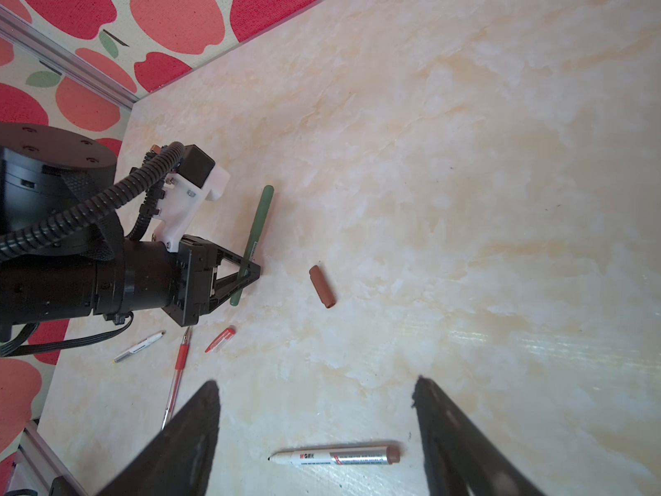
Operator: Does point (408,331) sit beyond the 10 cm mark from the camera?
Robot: yes
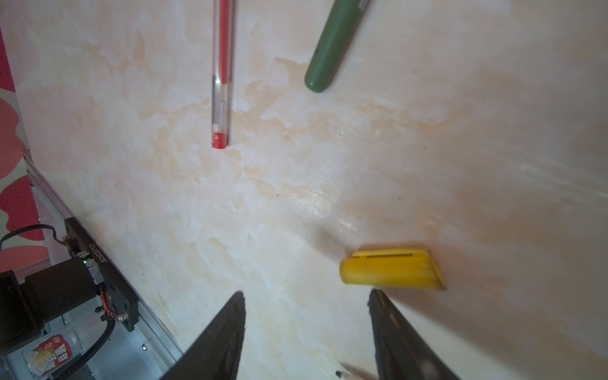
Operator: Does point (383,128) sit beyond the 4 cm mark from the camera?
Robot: yes
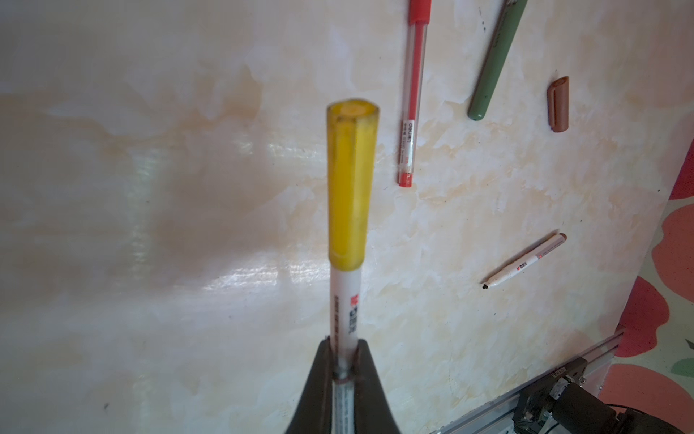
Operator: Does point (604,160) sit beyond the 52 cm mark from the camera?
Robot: no
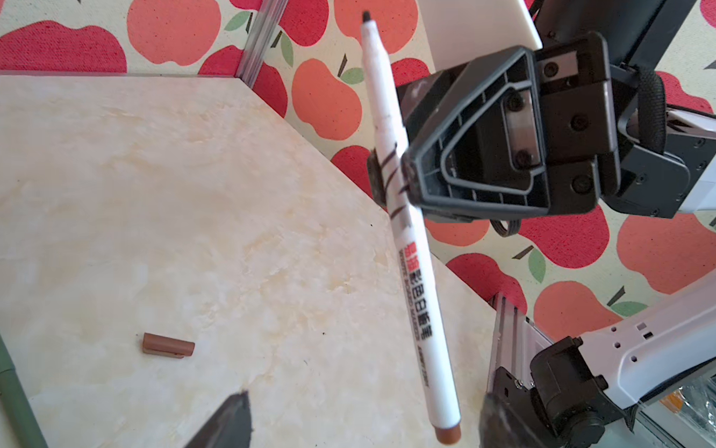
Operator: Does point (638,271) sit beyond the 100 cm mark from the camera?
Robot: no
